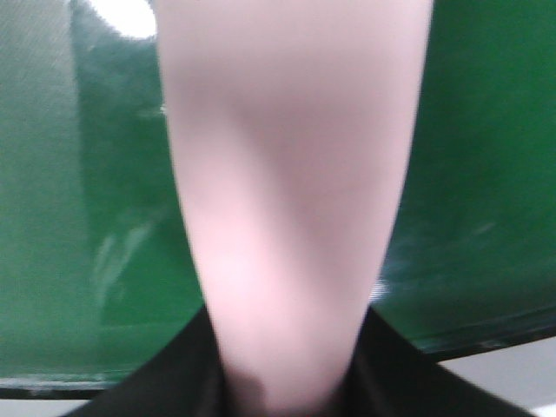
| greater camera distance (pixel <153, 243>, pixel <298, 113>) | pixel <153, 243> |
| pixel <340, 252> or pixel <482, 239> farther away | pixel <482, 239> |
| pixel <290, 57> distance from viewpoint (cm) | 6.6 |
